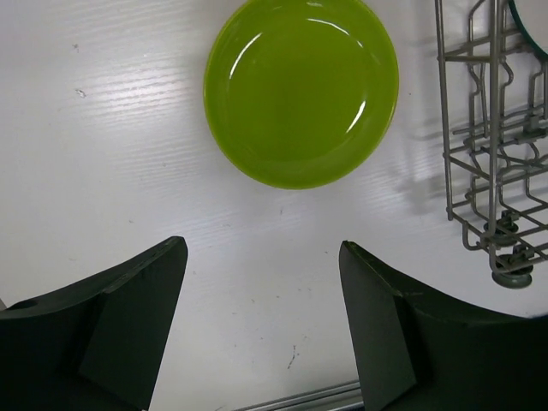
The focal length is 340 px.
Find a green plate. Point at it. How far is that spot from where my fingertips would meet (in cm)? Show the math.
Where the fingertips would meet: at (260, 246), depth ≈ 14.9 cm
Green plate: at (301, 91), depth ≈ 27.2 cm
Ahead = object depth − fingertip depth = 27.2 − 14.9 = 12.3 cm
Right of the fingertips ≈ 2.9 cm
Down from the fingertips ≈ -11.2 cm
Total distance = √(ahead² + right² + down²) = √(12.3² + 2.9² + (-11.2)²) = 16.9 cm
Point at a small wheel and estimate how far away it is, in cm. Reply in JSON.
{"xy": [513, 275], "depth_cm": 28.3}
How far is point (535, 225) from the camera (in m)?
0.37
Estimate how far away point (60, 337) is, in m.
0.07
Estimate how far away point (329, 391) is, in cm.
45.0
